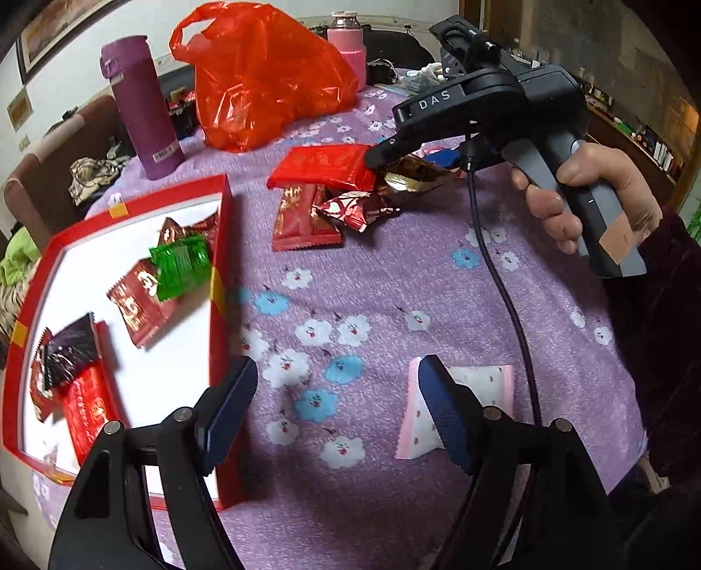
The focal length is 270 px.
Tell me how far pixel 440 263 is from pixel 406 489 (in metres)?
0.150

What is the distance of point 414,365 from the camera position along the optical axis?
0.142 meters

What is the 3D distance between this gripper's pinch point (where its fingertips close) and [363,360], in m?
0.023

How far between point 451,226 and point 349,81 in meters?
0.309

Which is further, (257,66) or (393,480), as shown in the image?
(257,66)

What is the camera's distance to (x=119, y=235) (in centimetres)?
21.8

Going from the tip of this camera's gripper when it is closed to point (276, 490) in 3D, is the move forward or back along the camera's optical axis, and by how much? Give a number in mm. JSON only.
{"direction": "back", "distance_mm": 24}

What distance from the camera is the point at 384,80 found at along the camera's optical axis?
1.505 ft

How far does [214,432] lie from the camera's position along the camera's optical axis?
0.069m

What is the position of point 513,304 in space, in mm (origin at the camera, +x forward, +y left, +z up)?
(162, -124, -12)

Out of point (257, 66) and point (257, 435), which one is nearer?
point (257, 435)

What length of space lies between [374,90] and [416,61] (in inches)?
45.66

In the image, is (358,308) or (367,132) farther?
(367,132)

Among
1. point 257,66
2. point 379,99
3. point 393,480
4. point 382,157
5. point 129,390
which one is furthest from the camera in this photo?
point 379,99

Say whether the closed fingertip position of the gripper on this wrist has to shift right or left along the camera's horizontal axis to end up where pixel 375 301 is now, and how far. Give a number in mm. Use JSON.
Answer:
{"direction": "right", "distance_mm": 24}

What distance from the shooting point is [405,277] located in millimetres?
181

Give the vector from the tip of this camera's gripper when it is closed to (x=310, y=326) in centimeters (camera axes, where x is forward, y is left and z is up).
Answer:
(3.2, 1.6, 1.1)

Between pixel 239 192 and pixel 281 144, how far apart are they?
0.358 ft

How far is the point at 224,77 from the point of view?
0.909ft

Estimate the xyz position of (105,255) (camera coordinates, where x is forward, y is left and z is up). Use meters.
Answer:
(0.202, 0.240, 0.033)

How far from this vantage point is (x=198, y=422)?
0.227 ft

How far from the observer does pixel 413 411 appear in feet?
0.392

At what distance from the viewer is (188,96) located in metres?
0.375

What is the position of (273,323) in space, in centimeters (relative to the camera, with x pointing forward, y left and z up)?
(16.5, 4.0, -2.2)

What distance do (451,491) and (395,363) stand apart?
0.080 m

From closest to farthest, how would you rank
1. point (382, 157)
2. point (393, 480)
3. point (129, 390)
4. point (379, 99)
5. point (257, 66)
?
1. point (393, 480)
2. point (129, 390)
3. point (382, 157)
4. point (257, 66)
5. point (379, 99)

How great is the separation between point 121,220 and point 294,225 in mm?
207
